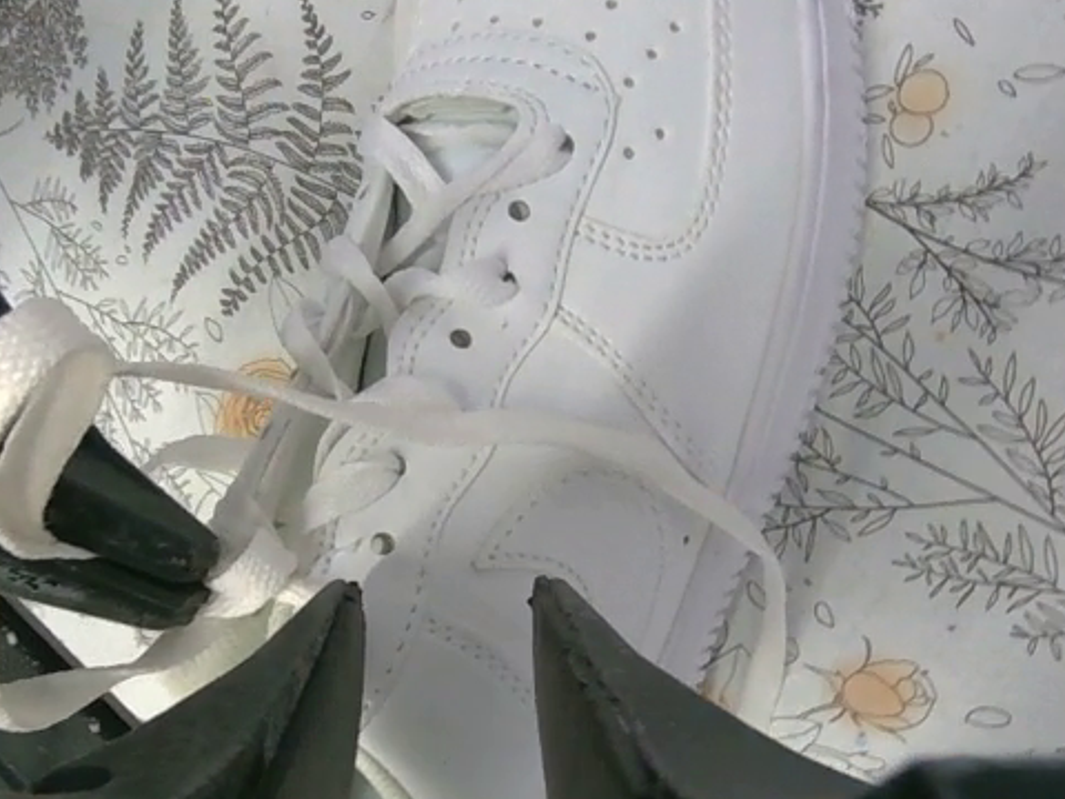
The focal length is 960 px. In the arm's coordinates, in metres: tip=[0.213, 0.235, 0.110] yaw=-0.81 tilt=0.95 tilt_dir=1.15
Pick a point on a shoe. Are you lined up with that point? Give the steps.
Shoe: at (555, 347)
Spot straight below the gripper: (476, 588)
Offset right in the picture ≈ 0.006 m
Offset up in the picture ≈ 0.041 m
Picture right, in the arm's axes = (cos(yaw), sin(yaw)) = (cos(-0.81), sin(-0.81)) = (0.689, -0.724)
Picture up, in the arm's axes = (-sin(yaw), cos(yaw)) = (0.724, 0.689)
Move = offset right * picture right + offset up * picture up = 0.006 * (0.689, -0.724) + 0.041 * (0.724, 0.689) = (0.034, 0.024) m
New position = tip + move = (0.213, 0.235) + (0.034, 0.024) = (0.247, 0.259) m
Distance to move = sqrt(0.034^2 + 0.024^2) = 0.042 m
Lined up (within 0.02 m)? 0.042 >= 0.02, so no
